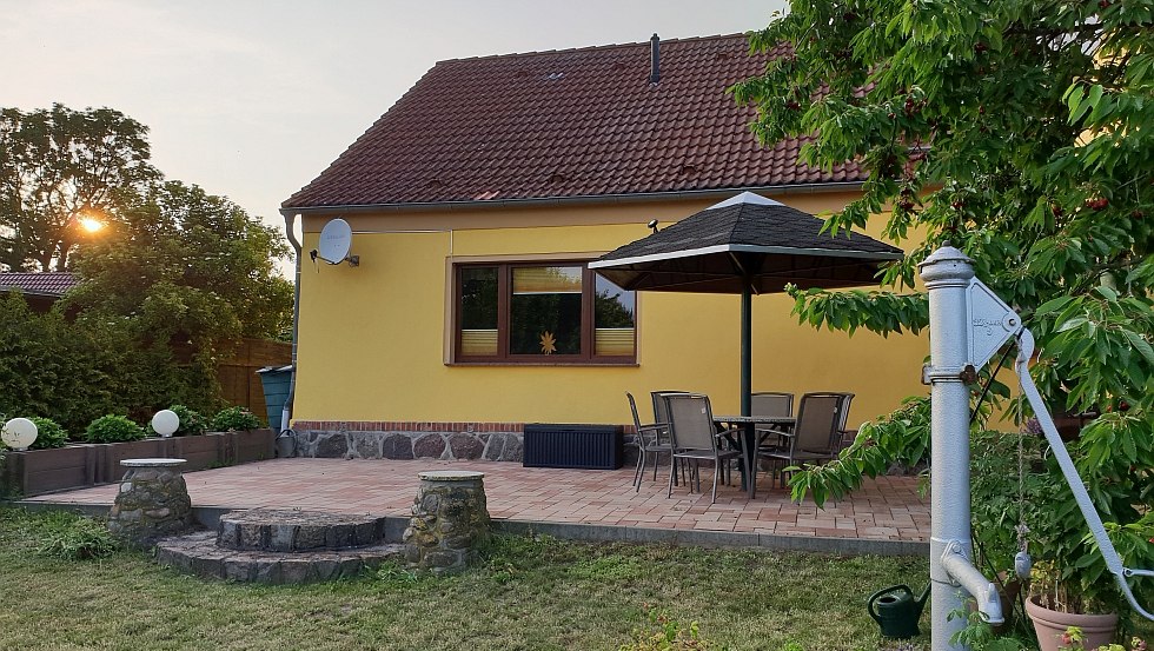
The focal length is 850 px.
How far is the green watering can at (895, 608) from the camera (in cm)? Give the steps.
Opposite edges: (867, 601), (927, 601)
Physical size ≈ 27.1 cm
Size in pixels = 927 − 867 = 60 px
Depth = focal length × physical size ÷ size in pixels = 850 × 27.1 ÷ 60 = 383.9 cm
